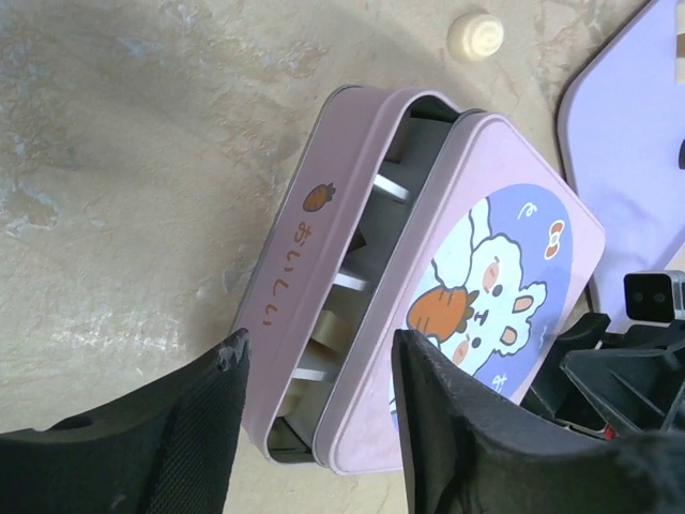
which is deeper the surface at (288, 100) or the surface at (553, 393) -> The surface at (553, 393)
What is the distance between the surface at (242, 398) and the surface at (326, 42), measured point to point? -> 6.7 inches
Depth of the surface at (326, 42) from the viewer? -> 8.7 inches
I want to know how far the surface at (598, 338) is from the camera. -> 14.5 inches
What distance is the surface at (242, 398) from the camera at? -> 5.2 inches
